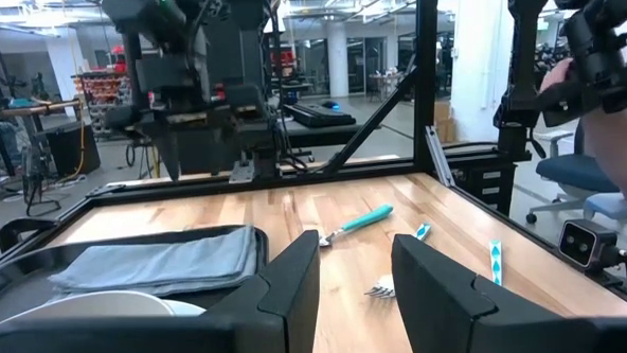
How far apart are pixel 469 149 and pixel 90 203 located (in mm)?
883

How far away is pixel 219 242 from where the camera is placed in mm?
497

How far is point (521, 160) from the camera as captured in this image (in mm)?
844

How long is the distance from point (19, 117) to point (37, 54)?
1429 mm

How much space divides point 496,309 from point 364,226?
19.54 inches

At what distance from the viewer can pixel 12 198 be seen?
3257 mm

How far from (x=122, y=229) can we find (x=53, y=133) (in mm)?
3720

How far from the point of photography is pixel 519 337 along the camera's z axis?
0.150 feet

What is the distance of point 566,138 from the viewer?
2.60 m

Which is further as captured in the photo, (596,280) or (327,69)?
(327,69)

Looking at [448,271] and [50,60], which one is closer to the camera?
[448,271]

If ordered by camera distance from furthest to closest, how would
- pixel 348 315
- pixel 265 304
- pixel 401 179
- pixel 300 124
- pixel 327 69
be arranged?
pixel 327 69 → pixel 300 124 → pixel 401 179 → pixel 348 315 → pixel 265 304

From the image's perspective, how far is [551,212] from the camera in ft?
8.24

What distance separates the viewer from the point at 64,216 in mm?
617

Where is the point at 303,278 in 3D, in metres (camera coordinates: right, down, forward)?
(-0.002, 0.022, 0.074)

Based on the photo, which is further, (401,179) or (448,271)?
(401,179)

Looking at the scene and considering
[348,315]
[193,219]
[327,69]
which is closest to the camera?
[348,315]

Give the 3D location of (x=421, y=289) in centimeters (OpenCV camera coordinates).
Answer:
(2.5, 2.7, 7.9)

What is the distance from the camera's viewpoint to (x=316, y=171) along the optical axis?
0.76 metres

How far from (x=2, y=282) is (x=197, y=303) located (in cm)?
26.6

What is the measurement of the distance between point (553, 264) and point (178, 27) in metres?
0.53

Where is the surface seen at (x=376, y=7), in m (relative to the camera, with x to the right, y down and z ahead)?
(0.793, -2.115, 4.318)

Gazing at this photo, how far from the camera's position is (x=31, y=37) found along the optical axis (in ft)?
14.38
